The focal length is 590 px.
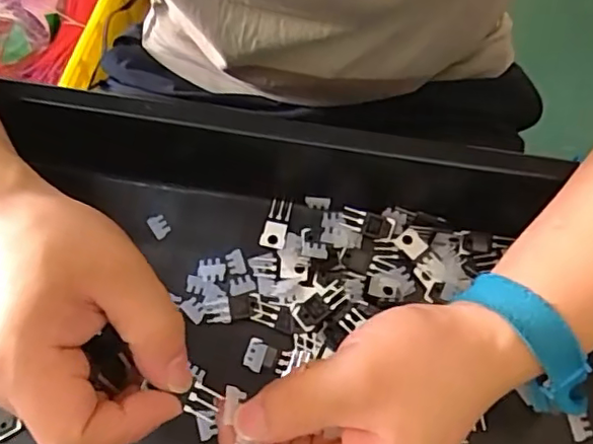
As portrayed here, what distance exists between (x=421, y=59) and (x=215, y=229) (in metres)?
0.216

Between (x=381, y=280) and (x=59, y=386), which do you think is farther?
(x=381, y=280)

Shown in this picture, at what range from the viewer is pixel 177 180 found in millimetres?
408

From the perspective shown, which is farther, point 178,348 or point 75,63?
point 75,63

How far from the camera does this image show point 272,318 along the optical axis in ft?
1.184

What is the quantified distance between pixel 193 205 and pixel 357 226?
0.362 feet

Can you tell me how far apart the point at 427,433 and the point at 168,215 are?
226mm

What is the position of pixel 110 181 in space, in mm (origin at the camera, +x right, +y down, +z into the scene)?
(-125, -27, 395)

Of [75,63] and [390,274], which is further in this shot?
[75,63]

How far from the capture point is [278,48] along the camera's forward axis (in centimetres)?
41.8

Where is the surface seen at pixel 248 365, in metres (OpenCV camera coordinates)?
(-0.028, 0.084, 0.348)

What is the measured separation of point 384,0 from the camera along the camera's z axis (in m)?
0.358

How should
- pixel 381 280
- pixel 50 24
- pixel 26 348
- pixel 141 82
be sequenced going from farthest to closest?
pixel 50 24
pixel 141 82
pixel 381 280
pixel 26 348

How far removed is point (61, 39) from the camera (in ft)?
4.046

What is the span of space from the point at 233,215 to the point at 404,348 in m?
0.180

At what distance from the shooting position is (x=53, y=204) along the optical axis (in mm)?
249

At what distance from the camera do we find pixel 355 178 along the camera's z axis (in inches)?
15.48

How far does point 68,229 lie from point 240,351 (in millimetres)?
147

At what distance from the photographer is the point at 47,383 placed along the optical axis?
0.206m

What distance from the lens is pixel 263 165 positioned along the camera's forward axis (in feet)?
1.346

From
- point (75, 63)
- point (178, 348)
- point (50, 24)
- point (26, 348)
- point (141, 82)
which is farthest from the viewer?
point (50, 24)

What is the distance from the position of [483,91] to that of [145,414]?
462mm

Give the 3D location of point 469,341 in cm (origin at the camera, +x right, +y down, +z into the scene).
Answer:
(7.2, 4.9, 24.8)
